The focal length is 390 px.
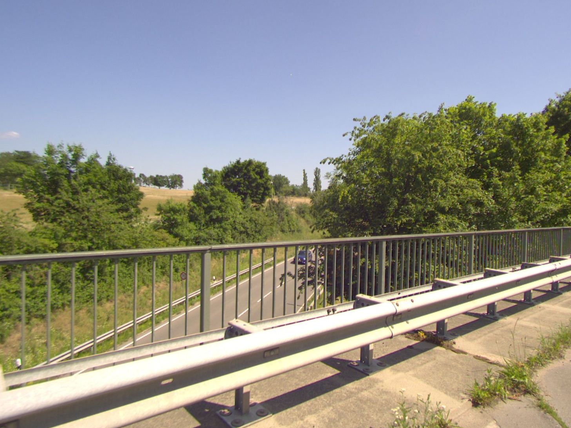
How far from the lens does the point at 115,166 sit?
33.1 meters

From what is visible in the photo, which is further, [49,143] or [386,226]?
[49,143]

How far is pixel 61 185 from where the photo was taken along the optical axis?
28.8 meters

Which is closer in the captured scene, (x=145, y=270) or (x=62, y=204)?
(x=62, y=204)

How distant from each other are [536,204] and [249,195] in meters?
54.3

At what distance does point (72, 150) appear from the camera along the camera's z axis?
2838 centimetres

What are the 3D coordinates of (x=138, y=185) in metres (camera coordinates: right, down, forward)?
(-12.73, -2.35, 33.95)

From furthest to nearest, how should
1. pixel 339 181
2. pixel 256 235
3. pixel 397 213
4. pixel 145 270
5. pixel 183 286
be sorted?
pixel 256 235 > pixel 145 270 > pixel 183 286 > pixel 339 181 > pixel 397 213

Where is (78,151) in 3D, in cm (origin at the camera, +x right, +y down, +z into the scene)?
(-1499, -434, 2855)

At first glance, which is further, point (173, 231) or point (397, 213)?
point (173, 231)

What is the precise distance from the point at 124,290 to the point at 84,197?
7.34m

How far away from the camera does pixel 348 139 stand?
1419cm

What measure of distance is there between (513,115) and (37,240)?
1039 inches

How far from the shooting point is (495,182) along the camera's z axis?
13.0 meters

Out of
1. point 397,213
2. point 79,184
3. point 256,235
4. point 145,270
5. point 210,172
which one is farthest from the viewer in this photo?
point 256,235

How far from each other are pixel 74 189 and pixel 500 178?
90.2ft

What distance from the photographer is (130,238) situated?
31.3m

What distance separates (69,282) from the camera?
25.7 metres

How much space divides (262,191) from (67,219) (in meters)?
36.2

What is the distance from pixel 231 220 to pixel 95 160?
801 inches

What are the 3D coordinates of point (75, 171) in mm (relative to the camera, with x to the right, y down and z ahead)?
(-15385, -2983, 28863)

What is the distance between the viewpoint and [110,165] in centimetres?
3250

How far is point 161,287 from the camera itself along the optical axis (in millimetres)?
33875
